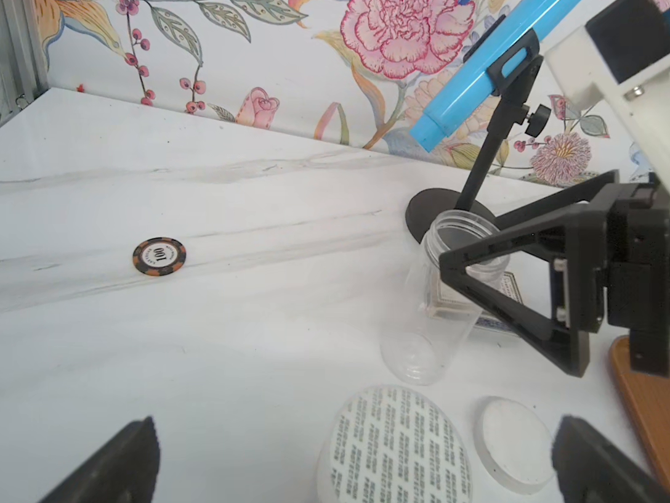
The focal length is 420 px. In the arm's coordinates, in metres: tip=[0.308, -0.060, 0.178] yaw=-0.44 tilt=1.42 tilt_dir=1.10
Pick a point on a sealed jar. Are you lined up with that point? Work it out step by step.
Sealed jar: pixel (396, 482)
Spot straight below the gripper: below the picture
Offset right in the picture ≈ 0.025 m
Offset up in the picture ≈ 0.016 m
Picture right, in the arm's axes = (cos(yaw), sin(yaw)) = (cos(-0.44), sin(-0.44)) = (0.905, -0.426)
Picture up, in the arm's axes = (-sin(yaw), cos(yaw)) = (0.426, 0.905)
Move = offset right × picture right + offset up × picture up = 0.025 × (0.905, -0.426) + 0.016 × (0.426, 0.905) = (0.029, 0.004) m
Goal = tip + move = (0.308, -0.060) + (0.029, 0.004) = (0.337, -0.056) m
Distance to move = √(0.029² + 0.004²) = 0.029 m
Lined up (within 0.02 m)? 0.029 ≥ 0.02, so no
